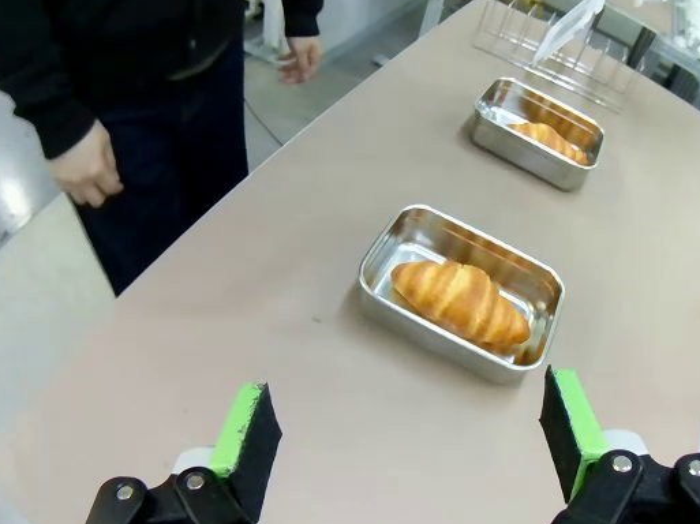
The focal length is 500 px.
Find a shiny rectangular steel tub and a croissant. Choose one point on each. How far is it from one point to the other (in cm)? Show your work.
Shiny rectangular steel tub: pixel (420, 232), depth ≈ 50.5 cm
Croissant: pixel (450, 294), depth ≈ 45.7 cm
Difference across the image ≈ 6.3 cm
Depth difference = 50.5 - 45.7 = 4.8 cm
Straight-line distance = sqrt(difference across the image^2 + depth difference^2) = sqrt(6.3^2 + 4.8^2) = 7.9 cm
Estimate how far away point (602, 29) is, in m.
2.966
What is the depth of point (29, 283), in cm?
128.5
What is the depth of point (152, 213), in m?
0.705
